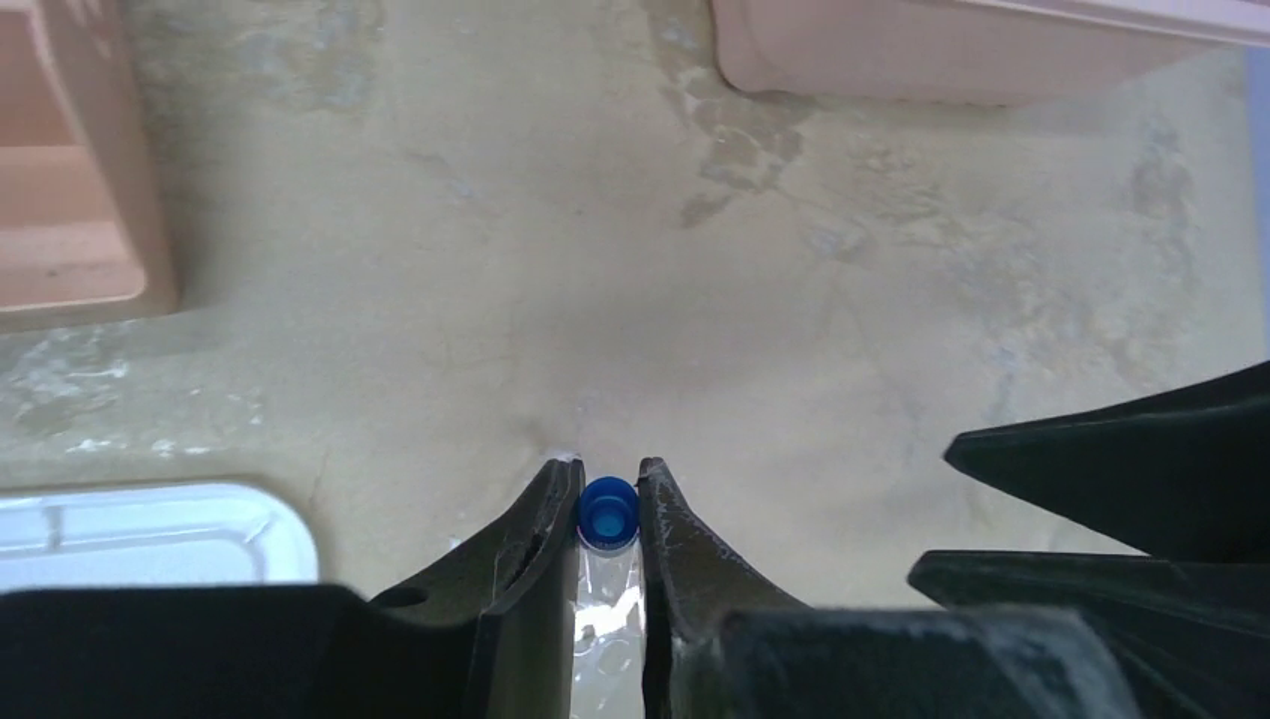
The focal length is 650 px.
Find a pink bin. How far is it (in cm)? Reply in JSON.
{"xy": [945, 51], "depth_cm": 28.5}
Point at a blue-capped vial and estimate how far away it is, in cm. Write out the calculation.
Position in the image: (610, 501)
Edge pixels: (608, 477), (608, 551)
Apparent size = 551 - 477 = 74 px
Real size ~ 1.4 cm
Distance = focal length * real size / apparent size = 650 * 1.4 / 74 = 12.3 cm
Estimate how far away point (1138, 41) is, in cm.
29.0
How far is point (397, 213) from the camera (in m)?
0.263
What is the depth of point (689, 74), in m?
0.323
